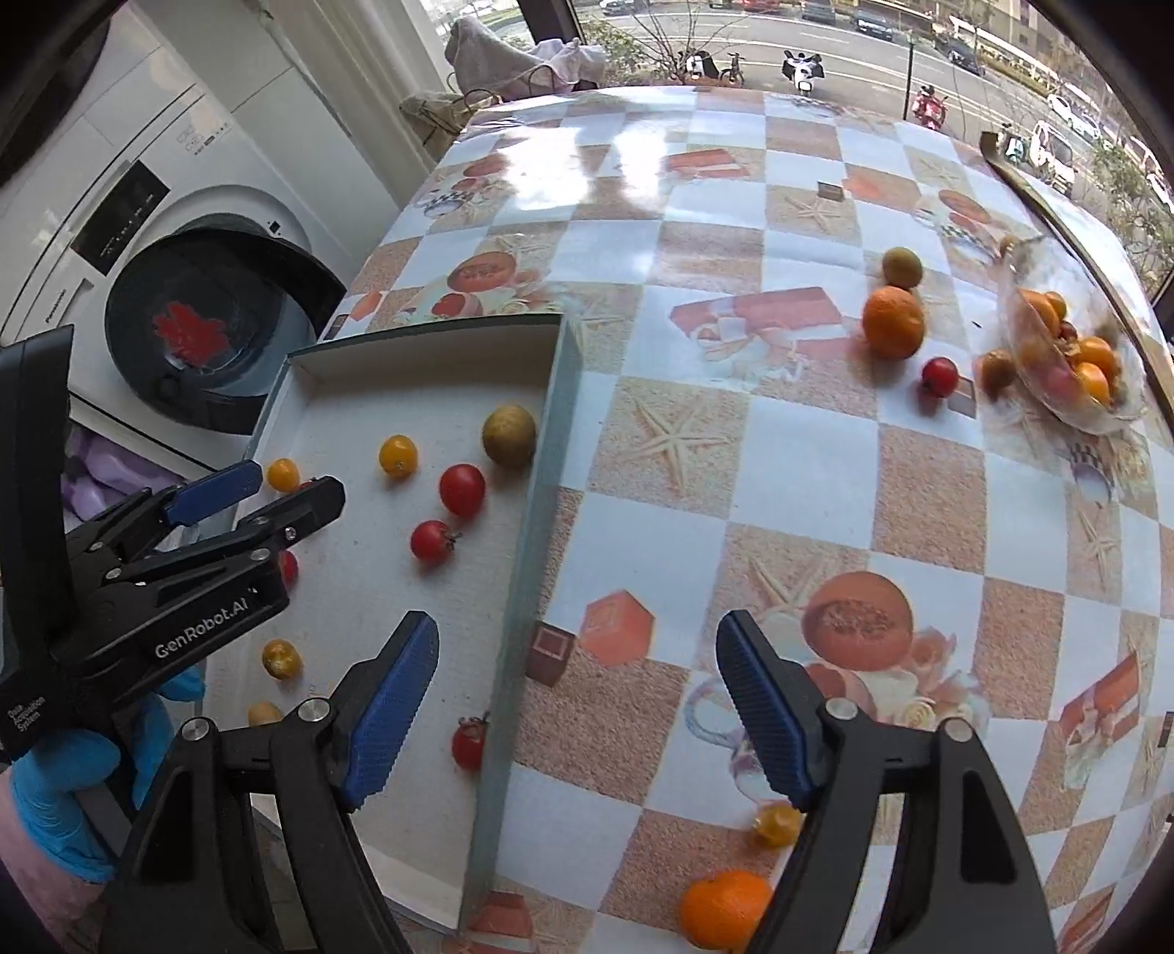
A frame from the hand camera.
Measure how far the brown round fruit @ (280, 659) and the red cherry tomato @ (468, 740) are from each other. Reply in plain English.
It comes to 122 millimeters.
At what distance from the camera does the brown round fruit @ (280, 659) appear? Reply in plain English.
196 millimeters.
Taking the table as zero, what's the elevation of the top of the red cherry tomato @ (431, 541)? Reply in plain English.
Its top is 20 millimeters up.
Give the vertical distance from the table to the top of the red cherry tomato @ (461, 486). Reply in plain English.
Its top is 23 millimeters up.
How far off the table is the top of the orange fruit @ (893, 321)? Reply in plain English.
Its top is 32 millimeters up.
